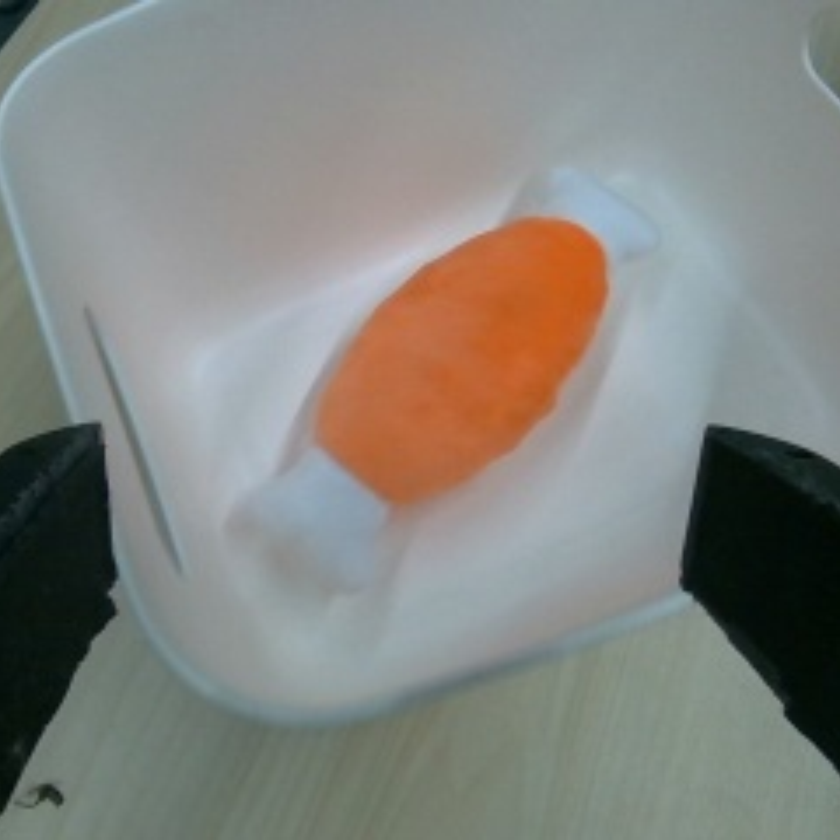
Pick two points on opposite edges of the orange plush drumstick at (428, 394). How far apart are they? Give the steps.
Actual span ≈ 19.2 cm
Endpoints: (281, 542), (620, 203)
Apparent span = √((620 − 281)² + (542 − 203)²) = 479 px
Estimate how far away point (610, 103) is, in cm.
30.6
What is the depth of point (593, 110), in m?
0.307
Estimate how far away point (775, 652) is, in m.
0.084
